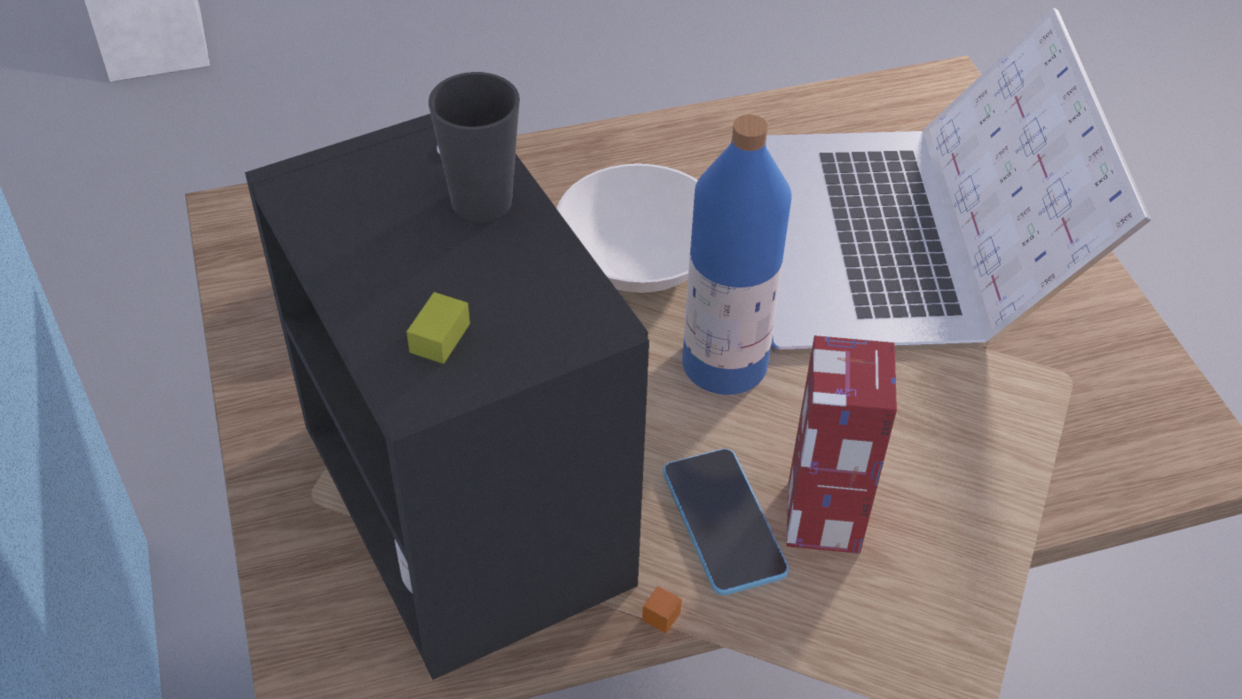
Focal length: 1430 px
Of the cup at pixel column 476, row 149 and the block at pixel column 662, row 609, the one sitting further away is the block.
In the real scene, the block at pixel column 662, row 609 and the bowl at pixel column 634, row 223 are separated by 0.51 metres, point to point.
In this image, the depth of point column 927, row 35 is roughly 2.92 metres.
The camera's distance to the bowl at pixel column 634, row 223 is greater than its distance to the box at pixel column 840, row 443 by 0.40 metres.
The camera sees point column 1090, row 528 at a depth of 1.34 metres.
